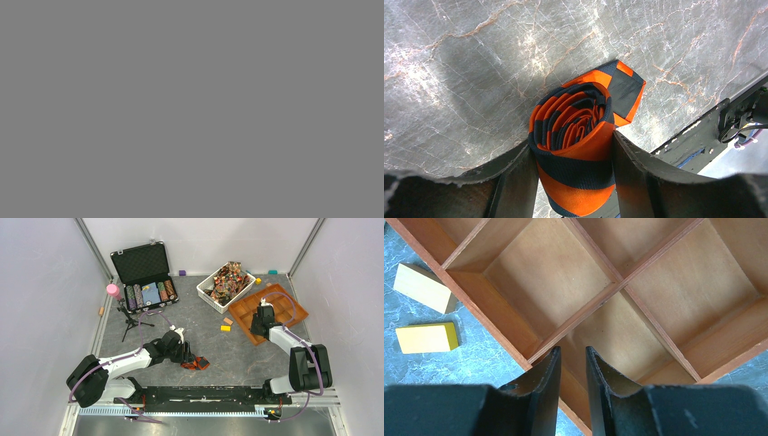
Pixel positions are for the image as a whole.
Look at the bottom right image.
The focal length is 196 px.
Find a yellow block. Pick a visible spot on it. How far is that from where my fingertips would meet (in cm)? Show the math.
Where the fingertips would meet: at (572, 349), depth: about 15.0 cm
Yellow block: at (427, 337), depth: about 17.9 cm
Forward = object depth - fingertip depth = 17.9 - 15.0 = 2.9 cm
Right of the fingertips: about -13.4 cm
Down from the fingertips: about -0.8 cm
Straight-line distance = sqrt(forward^2 + right^2 + down^2) = sqrt(2.9^2 + (-13.4)^2 + (-0.8)^2) = 13.7 cm
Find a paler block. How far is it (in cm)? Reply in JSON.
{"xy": [425, 289], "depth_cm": 16.8}
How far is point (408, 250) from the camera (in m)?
0.17
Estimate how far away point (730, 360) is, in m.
0.13
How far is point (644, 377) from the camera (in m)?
0.18
